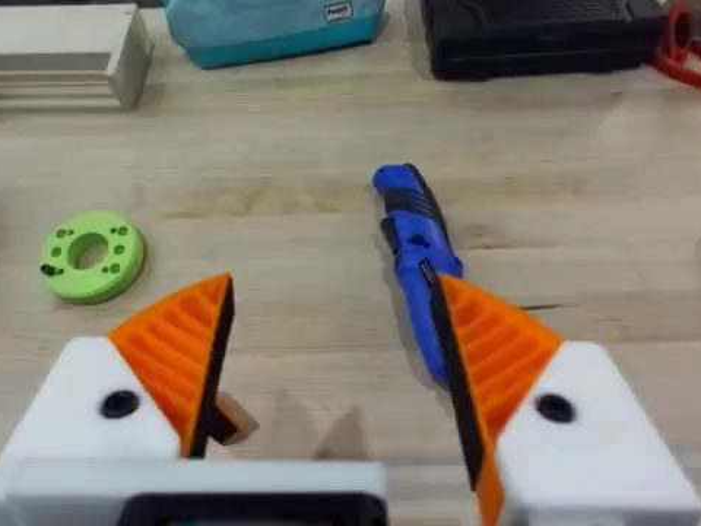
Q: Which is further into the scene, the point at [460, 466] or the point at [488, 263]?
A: The point at [488, 263].
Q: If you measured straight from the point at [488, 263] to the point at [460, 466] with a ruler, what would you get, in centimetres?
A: About 17.2 cm.
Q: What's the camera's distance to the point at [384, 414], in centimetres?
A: About 42.0 cm.
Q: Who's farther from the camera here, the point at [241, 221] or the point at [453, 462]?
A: The point at [241, 221].
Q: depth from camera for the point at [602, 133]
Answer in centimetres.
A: About 53.8 cm.
